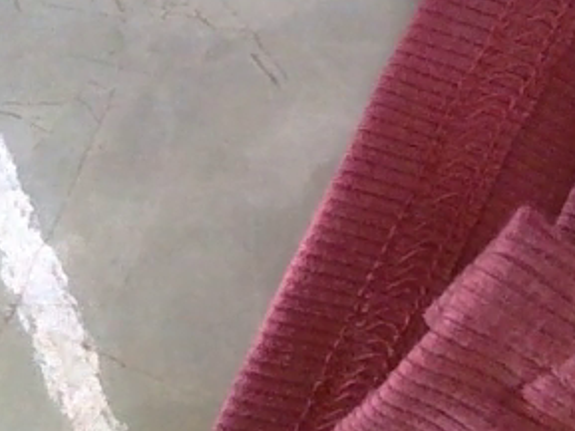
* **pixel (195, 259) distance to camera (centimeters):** 10
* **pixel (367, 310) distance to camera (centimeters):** 9
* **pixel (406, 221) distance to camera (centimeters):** 9
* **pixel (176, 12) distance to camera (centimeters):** 10
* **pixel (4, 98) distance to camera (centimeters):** 10
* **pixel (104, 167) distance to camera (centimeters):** 10
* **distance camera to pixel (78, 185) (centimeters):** 10
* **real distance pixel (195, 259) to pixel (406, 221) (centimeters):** 3
